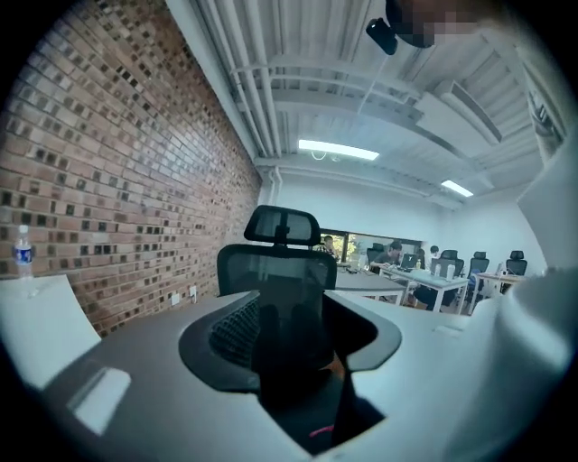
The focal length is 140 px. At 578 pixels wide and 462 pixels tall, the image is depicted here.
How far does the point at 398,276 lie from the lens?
4.916ft

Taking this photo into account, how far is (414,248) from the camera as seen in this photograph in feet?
9.60

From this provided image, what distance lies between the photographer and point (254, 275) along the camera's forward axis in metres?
0.49

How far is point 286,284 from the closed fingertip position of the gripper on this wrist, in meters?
0.44

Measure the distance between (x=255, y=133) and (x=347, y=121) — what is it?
1416mm

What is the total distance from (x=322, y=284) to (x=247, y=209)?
7.355 ft

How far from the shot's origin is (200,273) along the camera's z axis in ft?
4.19

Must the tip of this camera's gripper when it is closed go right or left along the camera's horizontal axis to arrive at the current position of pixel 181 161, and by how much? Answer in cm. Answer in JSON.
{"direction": "left", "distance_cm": 85.7}

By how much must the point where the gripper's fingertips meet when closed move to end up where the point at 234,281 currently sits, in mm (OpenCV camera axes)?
(-209, 142, 340)

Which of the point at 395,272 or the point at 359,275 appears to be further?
the point at 395,272

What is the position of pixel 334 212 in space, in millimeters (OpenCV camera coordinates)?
(1002, -324, 3001)

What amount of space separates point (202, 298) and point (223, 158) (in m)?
1.67

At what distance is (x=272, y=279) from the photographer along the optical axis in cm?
50.7

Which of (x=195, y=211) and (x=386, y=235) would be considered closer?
(x=195, y=211)

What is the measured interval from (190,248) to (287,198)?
227.3 cm

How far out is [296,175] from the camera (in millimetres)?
3044

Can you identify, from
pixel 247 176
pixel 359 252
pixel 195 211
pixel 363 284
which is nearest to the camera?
pixel 363 284

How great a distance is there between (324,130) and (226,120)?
1585 mm

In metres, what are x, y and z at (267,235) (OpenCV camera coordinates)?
(-0.097, 0.036, 0.578)

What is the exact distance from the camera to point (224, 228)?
175.2 cm

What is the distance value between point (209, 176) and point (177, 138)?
54.7 centimetres

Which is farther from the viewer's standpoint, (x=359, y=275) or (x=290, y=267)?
(x=359, y=275)

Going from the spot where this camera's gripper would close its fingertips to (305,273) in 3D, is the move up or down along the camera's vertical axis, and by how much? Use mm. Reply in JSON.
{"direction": "down", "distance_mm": 147}

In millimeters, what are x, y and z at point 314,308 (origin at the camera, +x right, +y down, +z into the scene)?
(99, 331, 501)

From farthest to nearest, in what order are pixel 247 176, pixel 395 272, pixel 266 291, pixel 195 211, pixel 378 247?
1. pixel 378 247
2. pixel 247 176
3. pixel 395 272
4. pixel 195 211
5. pixel 266 291

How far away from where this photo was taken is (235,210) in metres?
2.02

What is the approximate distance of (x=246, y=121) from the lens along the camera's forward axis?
5.676ft
